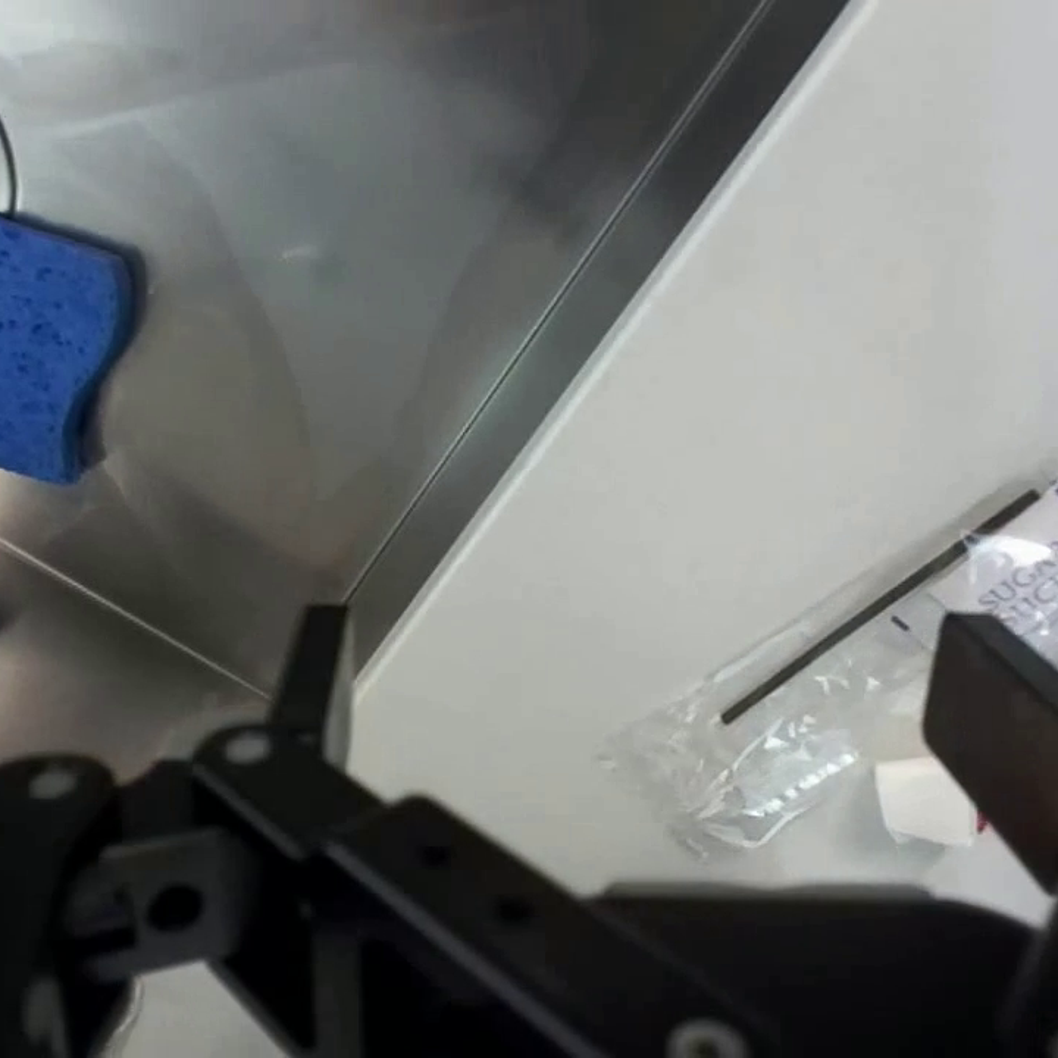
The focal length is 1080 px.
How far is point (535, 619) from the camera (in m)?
0.355
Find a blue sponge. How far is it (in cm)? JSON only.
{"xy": [30, 346], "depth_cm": 48.7}
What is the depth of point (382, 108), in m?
0.440
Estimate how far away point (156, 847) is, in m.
0.110
